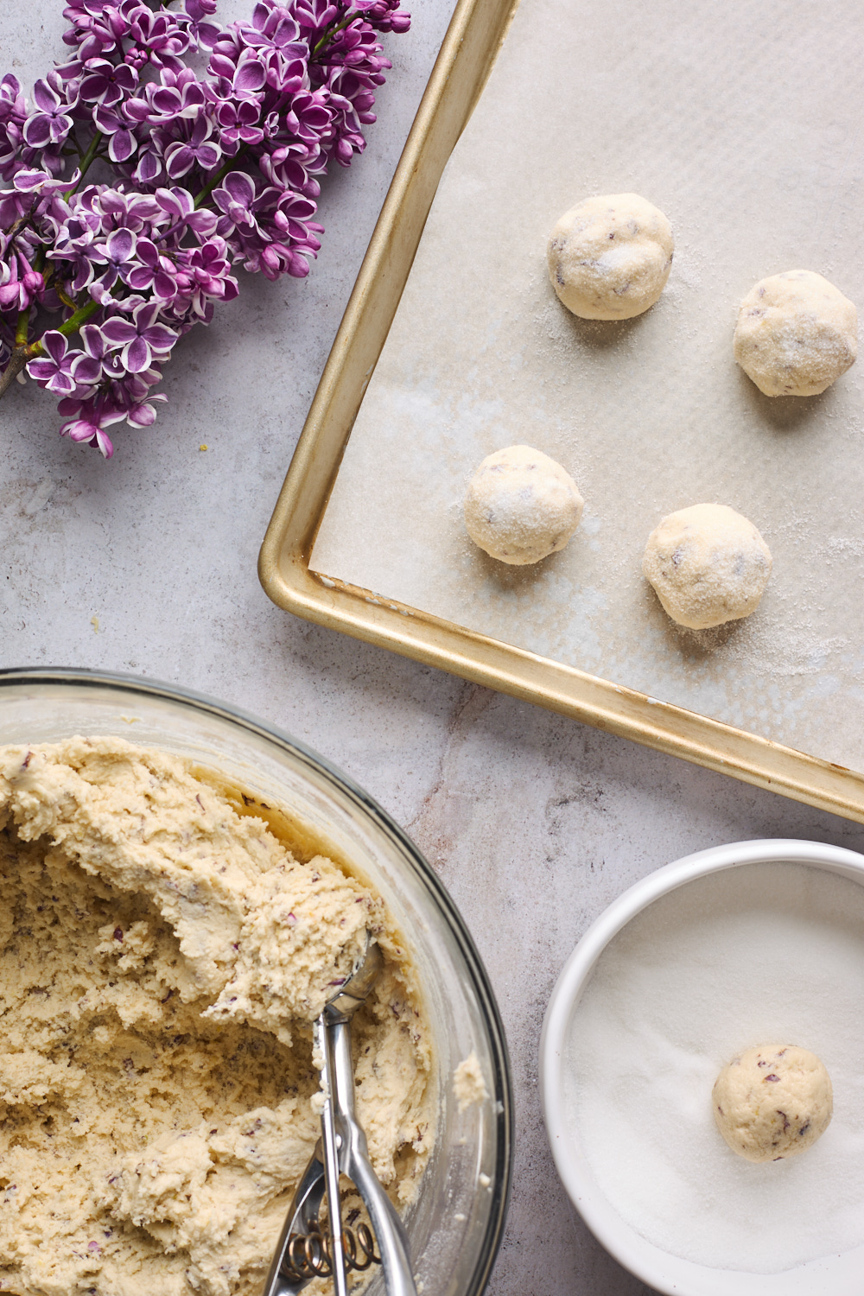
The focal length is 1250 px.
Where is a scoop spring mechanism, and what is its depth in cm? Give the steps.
Position in the image: (320, 1252)
Endpoints: (282, 1260), (373, 1244)
Span in pixels = sqrt((373 - 282)^2 + (1260 - 1244)^2) = 92 px
True span ≈ 2.3 cm
Depth = focal length * true span / span in pixels = 1250 * 2.3 / 92 = 31.2 cm
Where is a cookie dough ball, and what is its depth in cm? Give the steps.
Position in the image: (610, 257)
Endpoints: (568, 308), (653, 205)
Span in pixels = sqrt((653 - 568)^2 + (308 - 205)^2) = 134 px
True span ≈ 4.0 cm
Depth = focal length * true span / span in pixels = 1250 * 4.0 / 134 = 37.3 cm
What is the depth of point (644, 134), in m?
0.380
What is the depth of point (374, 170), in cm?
38.2
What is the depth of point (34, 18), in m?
0.376
